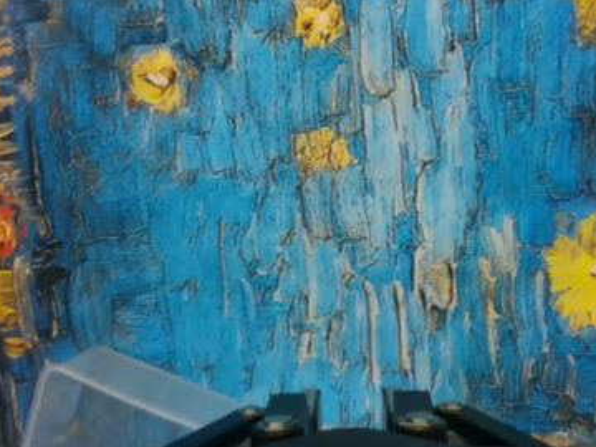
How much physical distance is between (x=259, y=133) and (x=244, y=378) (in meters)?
0.106

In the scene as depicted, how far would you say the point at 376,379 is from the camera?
0.323m

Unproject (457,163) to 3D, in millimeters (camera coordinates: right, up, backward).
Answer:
(66, 25, -303)

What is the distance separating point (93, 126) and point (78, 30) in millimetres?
39

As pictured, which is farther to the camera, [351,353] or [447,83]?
[351,353]

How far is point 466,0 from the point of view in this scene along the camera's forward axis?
0.956 ft

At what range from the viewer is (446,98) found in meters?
0.298

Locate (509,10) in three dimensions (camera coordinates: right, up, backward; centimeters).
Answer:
(8.4, 8.5, -29.0)

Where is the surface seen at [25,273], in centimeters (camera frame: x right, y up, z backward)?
(-11.6, -2.1, -33.5)

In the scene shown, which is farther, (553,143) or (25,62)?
(25,62)

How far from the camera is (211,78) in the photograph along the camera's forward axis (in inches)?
12.25

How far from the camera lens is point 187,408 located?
0.305m

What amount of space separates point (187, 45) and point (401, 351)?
15.6 centimetres

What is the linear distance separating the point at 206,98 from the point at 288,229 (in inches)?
2.53

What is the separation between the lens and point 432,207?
0.307m

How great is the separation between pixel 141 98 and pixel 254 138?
49 mm

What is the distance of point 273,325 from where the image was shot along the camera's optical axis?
32.5cm

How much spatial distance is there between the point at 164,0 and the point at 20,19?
0.198 feet

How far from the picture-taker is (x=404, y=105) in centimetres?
30.1

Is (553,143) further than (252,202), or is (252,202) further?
(252,202)

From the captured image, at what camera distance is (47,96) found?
0.321 metres
